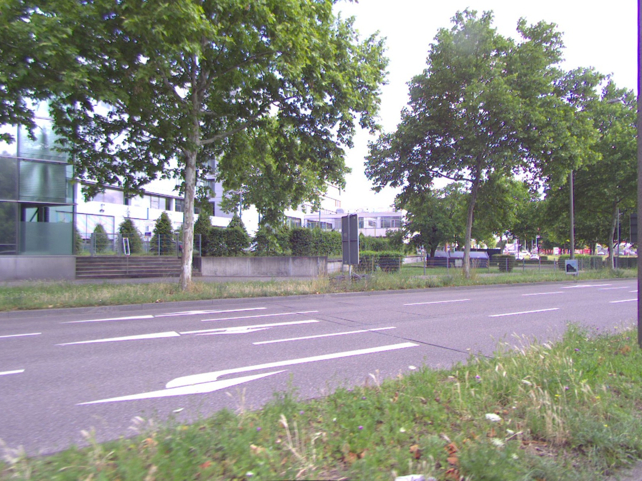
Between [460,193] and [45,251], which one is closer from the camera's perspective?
[45,251]

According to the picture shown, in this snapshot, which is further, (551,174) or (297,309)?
(551,174)

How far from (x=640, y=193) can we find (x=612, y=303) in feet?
69.8

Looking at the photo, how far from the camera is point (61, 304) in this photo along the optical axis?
10.2 metres

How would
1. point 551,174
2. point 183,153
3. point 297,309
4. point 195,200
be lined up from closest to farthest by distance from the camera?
point 297,309 < point 183,153 < point 551,174 < point 195,200

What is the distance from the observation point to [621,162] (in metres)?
27.2

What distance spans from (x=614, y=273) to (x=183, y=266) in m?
27.0

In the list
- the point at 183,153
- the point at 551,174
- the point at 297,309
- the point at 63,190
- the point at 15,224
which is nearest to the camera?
the point at 297,309

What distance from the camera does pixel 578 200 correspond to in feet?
84.6

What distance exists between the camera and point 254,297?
41.9 ft

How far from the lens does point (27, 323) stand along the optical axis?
8343mm

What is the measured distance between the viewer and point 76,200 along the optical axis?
19687 millimetres

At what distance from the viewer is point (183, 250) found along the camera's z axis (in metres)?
25.9

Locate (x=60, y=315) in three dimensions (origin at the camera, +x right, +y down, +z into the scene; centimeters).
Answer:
(-644, 178, 963)

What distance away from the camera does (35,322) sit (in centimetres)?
839

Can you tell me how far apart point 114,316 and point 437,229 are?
3597 centimetres

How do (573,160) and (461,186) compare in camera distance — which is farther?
(461,186)

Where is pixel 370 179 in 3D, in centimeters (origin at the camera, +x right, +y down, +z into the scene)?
(196, -236, 1593)

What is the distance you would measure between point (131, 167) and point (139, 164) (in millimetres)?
518

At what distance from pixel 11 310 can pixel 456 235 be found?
37843 mm

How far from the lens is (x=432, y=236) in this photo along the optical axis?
4098cm

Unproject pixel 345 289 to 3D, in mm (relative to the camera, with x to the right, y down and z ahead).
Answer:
(893, 1754, 14756)

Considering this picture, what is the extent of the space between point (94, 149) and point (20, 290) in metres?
9.78
